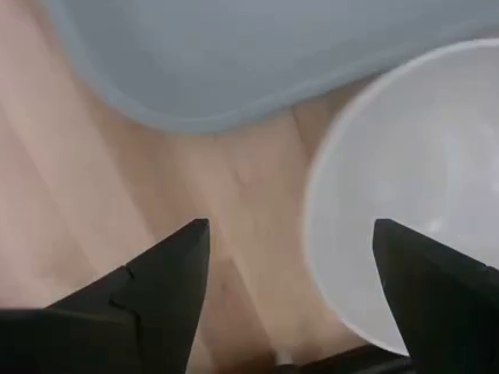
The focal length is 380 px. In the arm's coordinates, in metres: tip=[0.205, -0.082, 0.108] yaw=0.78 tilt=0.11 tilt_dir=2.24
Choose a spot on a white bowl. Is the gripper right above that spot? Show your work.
White bowl: pixel (466, 189)
Going straight down, the gripper lands at: (272, 147)
Offset right in the picture: about 0.121 m
Offset up in the picture: about -0.026 m
Picture right, in the arm's axes = (cos(yaw), sin(yaw)) = (cos(0.78), sin(0.78)) = (0.711, 0.703)
Picture up, in the arm's axes = (-sin(yaw), cos(yaw)) = (-0.703, 0.711)
Move = offset right * picture right + offset up * picture up = 0.121 * (0.711, 0.703) + (-0.026) * (-0.703, 0.711) = (0.104, 0.067) m
New position = tip + move = (0.205, -0.082) + (0.104, 0.067) = (0.309, -0.015) m
Distance to move = sqrt(0.104^2 + 0.067^2) = 0.124 m
Lined up (within 0.02 m)? 0.124 >= 0.02, so no
